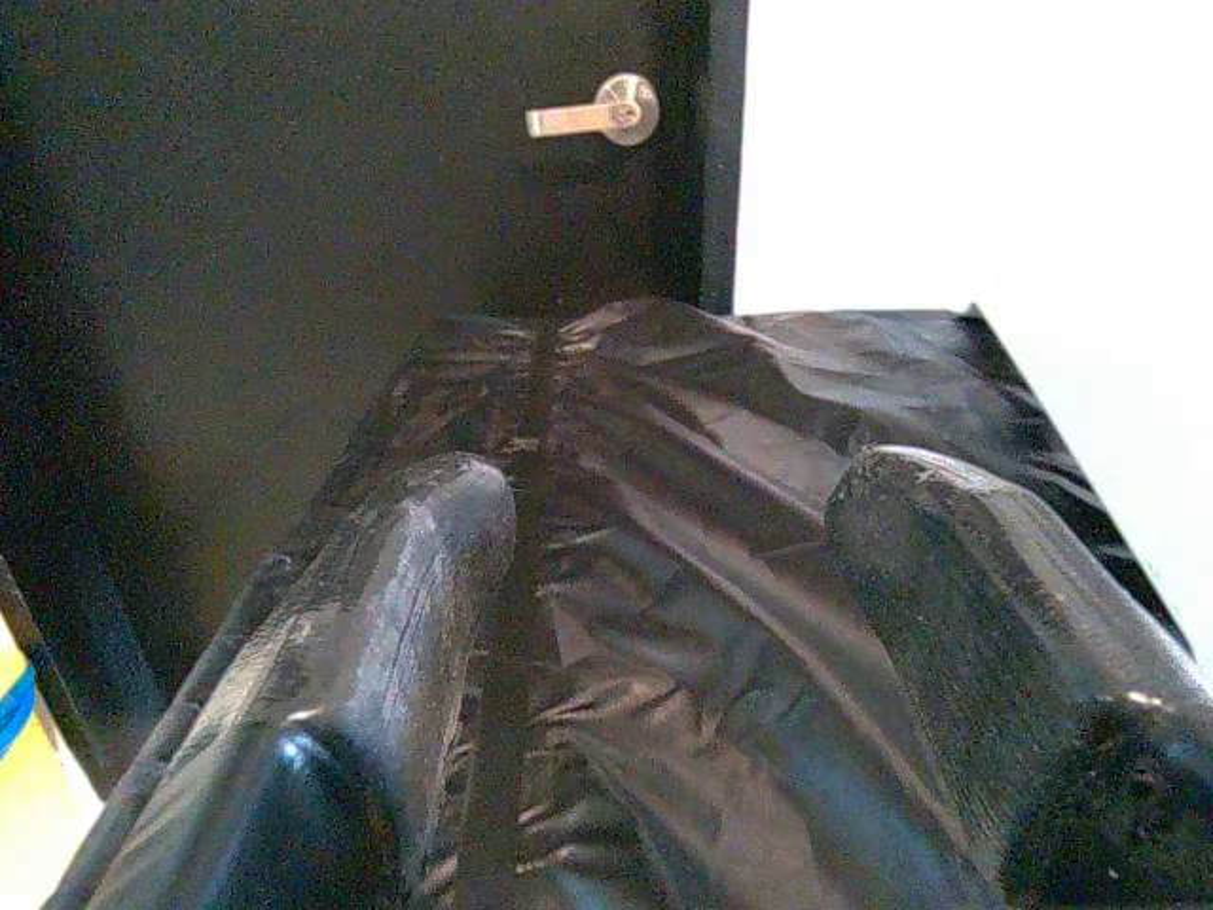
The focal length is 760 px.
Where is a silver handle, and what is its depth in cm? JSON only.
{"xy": [626, 112], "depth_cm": 74.8}
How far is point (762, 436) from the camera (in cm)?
43.4
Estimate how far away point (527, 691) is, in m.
0.259
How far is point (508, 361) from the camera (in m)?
0.543
